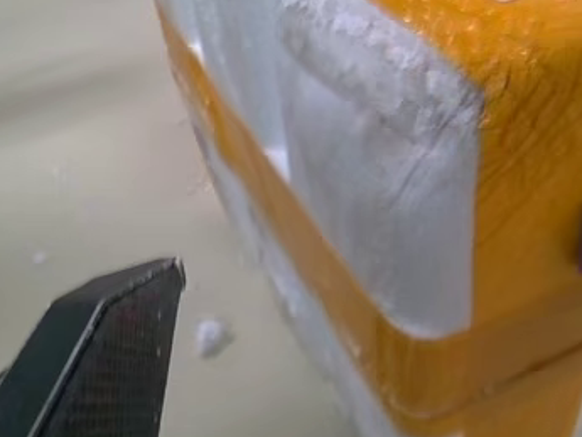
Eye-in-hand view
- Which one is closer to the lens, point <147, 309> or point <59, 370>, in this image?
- Point <59, 370>.
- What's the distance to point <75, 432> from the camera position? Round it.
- 7 cm.
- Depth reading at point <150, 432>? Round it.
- 9 cm.
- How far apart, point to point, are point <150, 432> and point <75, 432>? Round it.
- 2 cm.
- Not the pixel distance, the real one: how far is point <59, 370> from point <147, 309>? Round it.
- 2 cm.
